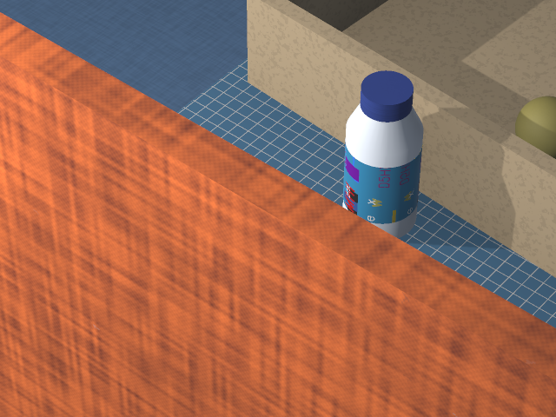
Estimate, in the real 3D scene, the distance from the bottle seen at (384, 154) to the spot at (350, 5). 20.6 cm
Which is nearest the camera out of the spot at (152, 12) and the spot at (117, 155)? the spot at (117, 155)
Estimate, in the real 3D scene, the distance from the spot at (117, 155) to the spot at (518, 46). 54.0 cm
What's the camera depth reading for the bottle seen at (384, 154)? 101.4 cm
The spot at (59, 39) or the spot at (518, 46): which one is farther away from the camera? the spot at (59, 39)
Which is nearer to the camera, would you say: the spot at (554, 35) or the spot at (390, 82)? the spot at (390, 82)
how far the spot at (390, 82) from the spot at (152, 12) 125.8 cm
